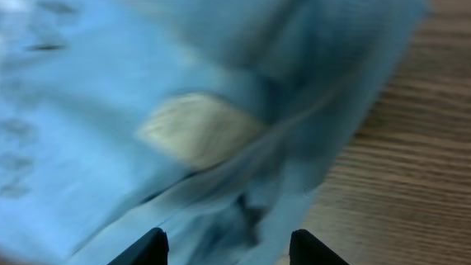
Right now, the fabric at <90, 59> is 93 mm from the gripper tips.
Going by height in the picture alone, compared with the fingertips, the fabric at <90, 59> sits higher.
